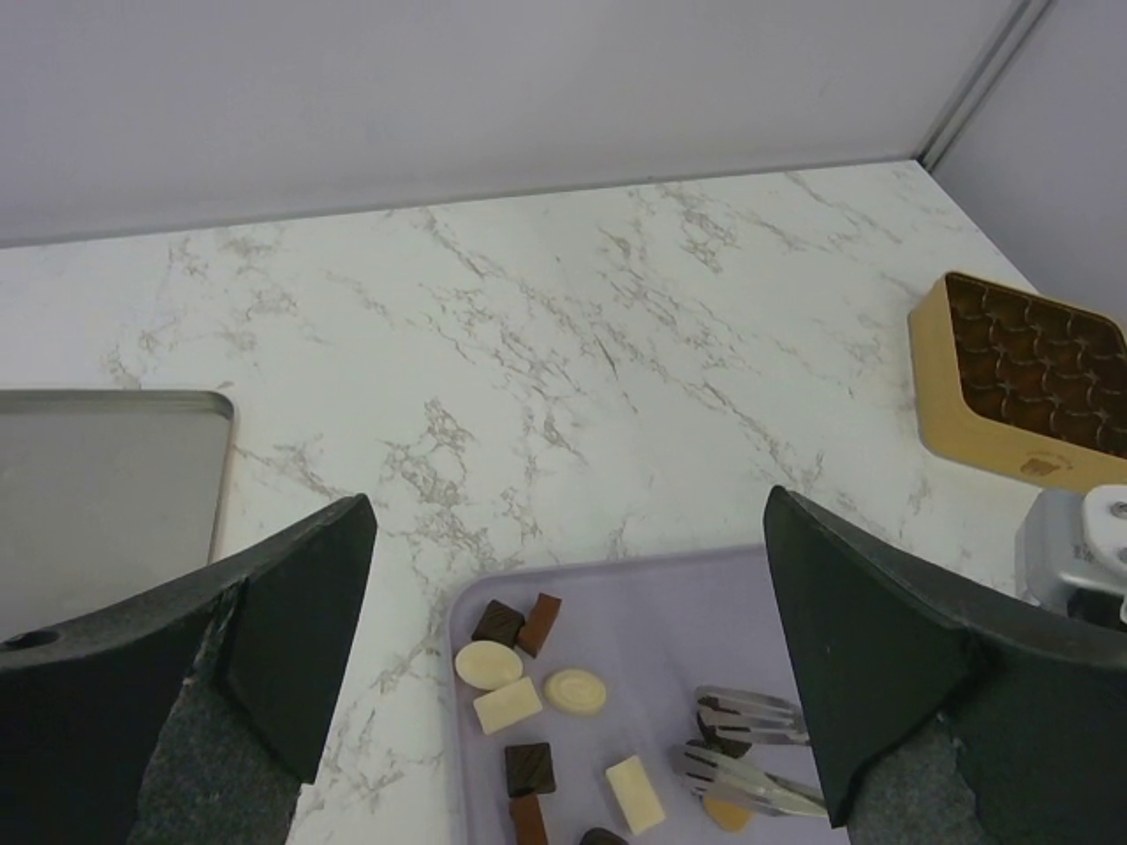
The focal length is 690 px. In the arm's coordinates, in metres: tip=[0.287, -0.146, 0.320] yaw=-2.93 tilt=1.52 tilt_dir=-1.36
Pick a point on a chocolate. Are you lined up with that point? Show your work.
Chocolate: at (530, 775)
Going straight down, the gripper lands at: (480, 773)
Error right in the picture ≈ 0.027 m
Error up in the picture ≈ -0.002 m
Picture right, in the arm's axes = (cos(yaw), sin(yaw)) = (cos(-2.93), sin(-2.93)) = (-0.978, -0.210)
Picture up, in the arm's axes = (-sin(yaw), cos(yaw)) = (0.210, -0.978)
Move = error right · picture right + error up · picture up = 0.027 · (-0.978, -0.210) + (-0.002) · (0.210, -0.978) = (-0.027, -0.004) m
Goal = tip + move = (0.287, -0.146) + (-0.027, -0.004) = (0.260, -0.150) m
Length of the move = √((-0.027)² + (-0.004)²) = 0.027 m
Lined up (within 0.02 m)? 0.027 ≥ 0.02, so no
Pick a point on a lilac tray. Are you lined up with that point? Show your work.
Lilac tray: at (662, 625)
Going straight down, the gripper lands at: (480, 773)
Error right in the picture ≈ 0.113 m
Error up in the picture ≈ 0.092 m
Picture right, in the arm's axes = (cos(yaw), sin(yaw)) = (cos(-2.93), sin(-2.93)) = (-0.978, -0.210)
Picture up, in the arm's axes = (-sin(yaw), cos(yaw)) = (0.210, -0.978)
Move = error right · picture right + error up · picture up = 0.113 · (-0.978, -0.210) + 0.092 · (0.210, -0.978) = (-0.091, -0.114) m
Goal = tip + move = (0.287, -0.146) + (-0.091, -0.114) = (0.196, -0.260) m
Length of the move = √((-0.091)² + (-0.114)²) = 0.146 m
Lined up (within 0.02 m)? 0.146 ≥ 0.02, so no
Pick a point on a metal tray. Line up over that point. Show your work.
Metal tray: at (111, 474)
Going straight down, the gripper lands at: (480, 773)
Error right in the picture ≈ -0.257 m
Error up in the picture ≈ 0.169 m
Picture right, in the arm's axes = (cos(yaw), sin(yaw)) = (cos(-2.93), sin(-2.93)) = (-0.978, -0.210)
Picture up, in the arm's axes = (-sin(yaw), cos(yaw)) = (0.210, -0.978)
Move = error right · picture right + error up · picture up = -0.257 · (-0.978, -0.210) + 0.169 · (0.210, -0.978) = (0.287, -0.111) m
Goal = tip + move = (0.287, -0.146) + (0.287, -0.111) = (0.574, -0.257) m
Length of the move = √(0.287² + (-0.111)²) = 0.308 m
Lined up already (within 0.02 m)? 0.308 ≥ 0.02, so no
